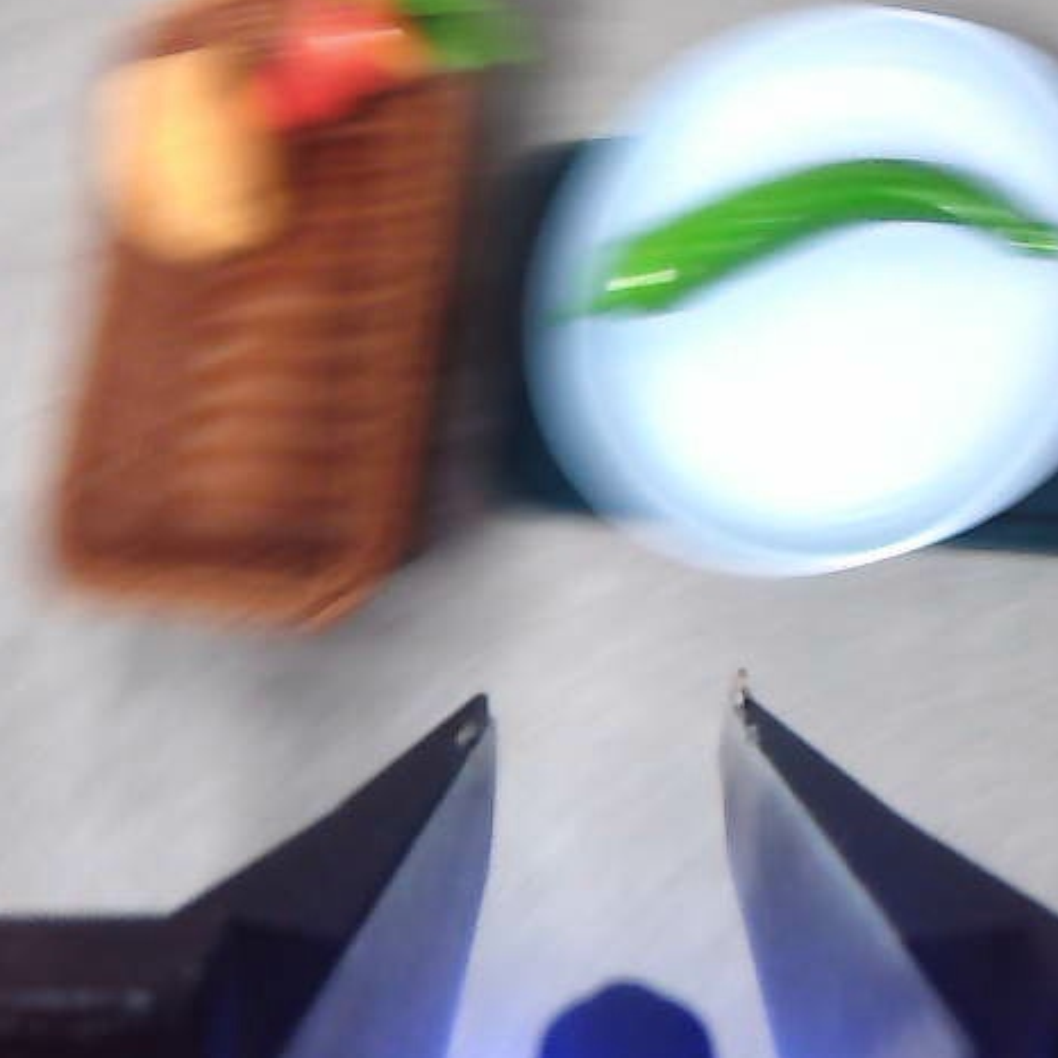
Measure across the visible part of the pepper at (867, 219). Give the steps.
Real size ≈ 14.2 cm
Edges: (606, 256), (1009, 200)
Apparent size = √((1009 - 606)² + (256 - 200)²) = 407 px
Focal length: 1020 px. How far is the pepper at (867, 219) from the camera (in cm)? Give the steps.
Distance = focal length × real size / apparent size = 1020 × 14.2 / 407 = 35.6 cm
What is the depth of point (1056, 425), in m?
0.329
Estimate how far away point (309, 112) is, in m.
0.457
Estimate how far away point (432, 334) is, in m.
0.457
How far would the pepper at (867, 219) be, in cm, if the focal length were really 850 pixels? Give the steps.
Distance = focal length × real size / apparent size = 850 × 14.2 / 407 = 29.7 cm
